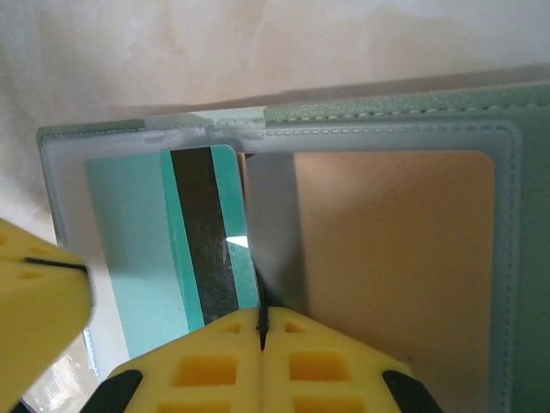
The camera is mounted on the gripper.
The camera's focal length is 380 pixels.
Tapping the grey-blue card holder at 533,267 on its left edge sends it which way, away from the centre or toward the centre of the image?
a) away from the centre b) toward the centre
a
Suppose someone pokes the teal-green card at 136,248 so it slides right in the picture; does it go away from the centre or toward the centre of the frame?
a) away from the centre b) toward the centre
b
